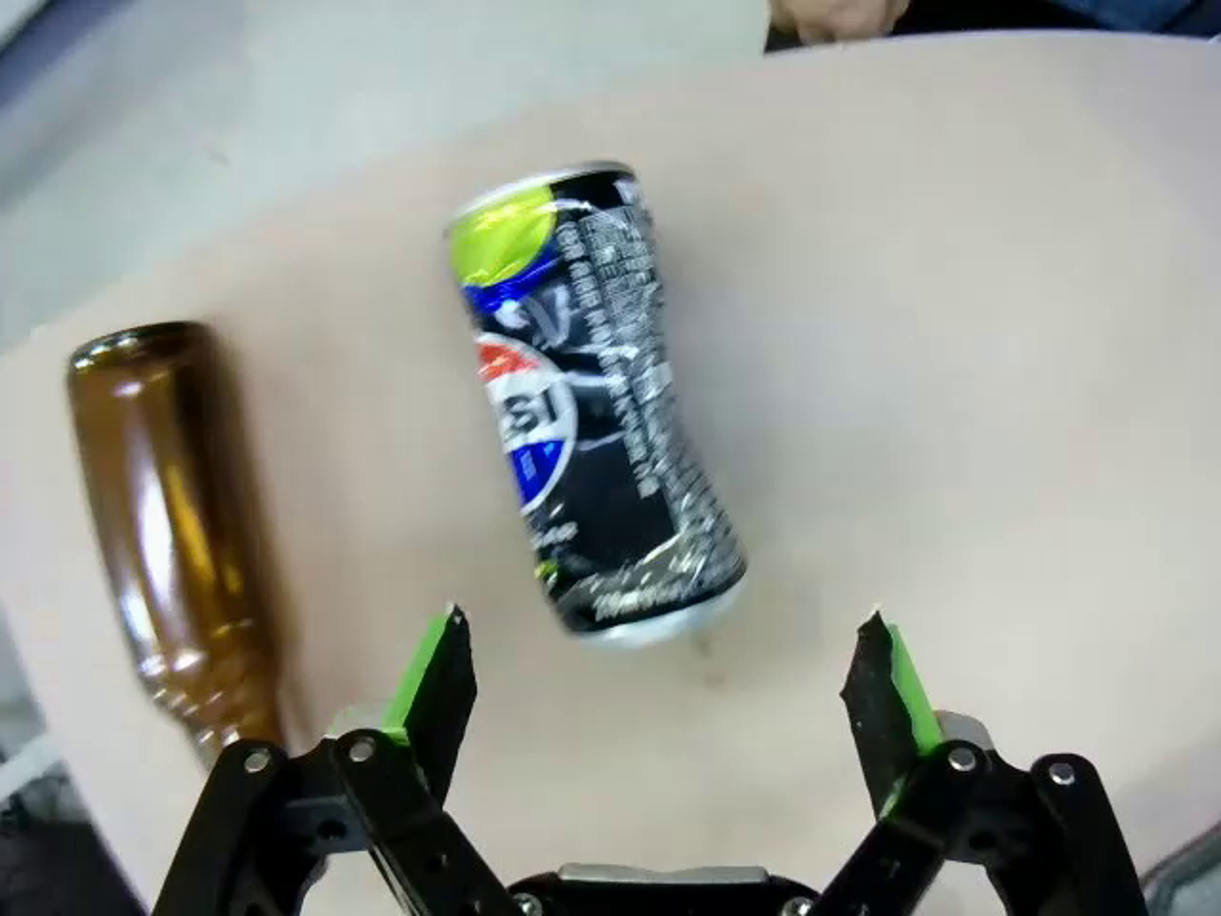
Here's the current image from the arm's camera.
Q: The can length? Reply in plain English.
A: 10.9 cm end to end.
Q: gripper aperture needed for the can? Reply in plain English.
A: The can: about 4.2 cm.
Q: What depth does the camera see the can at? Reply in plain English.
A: About 15.6 cm.
